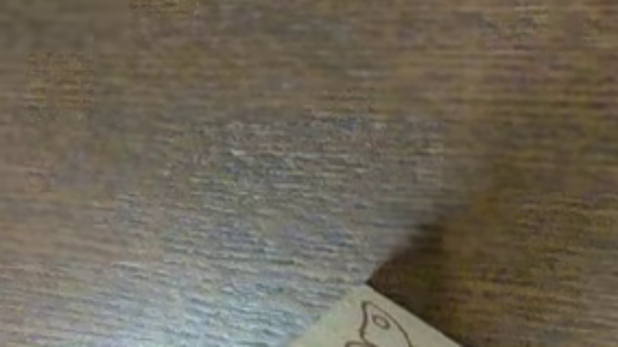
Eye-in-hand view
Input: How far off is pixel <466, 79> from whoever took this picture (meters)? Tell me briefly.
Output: In camera coordinates, pixel <466, 79> has a depth of 0.113 m.
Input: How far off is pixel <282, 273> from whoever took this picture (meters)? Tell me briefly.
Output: In camera coordinates, pixel <282, 273> has a depth of 0.132 m.
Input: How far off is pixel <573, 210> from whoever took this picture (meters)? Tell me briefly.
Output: In camera coordinates, pixel <573, 210> has a depth of 0.109 m.
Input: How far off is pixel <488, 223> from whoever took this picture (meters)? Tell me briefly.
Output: In camera coordinates, pixel <488, 223> has a depth of 0.115 m.
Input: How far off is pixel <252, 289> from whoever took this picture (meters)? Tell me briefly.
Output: In camera coordinates, pixel <252, 289> has a depth of 0.135 m.
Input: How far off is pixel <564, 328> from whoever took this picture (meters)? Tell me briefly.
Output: In camera coordinates, pixel <564, 328> has a depth of 0.112 m.
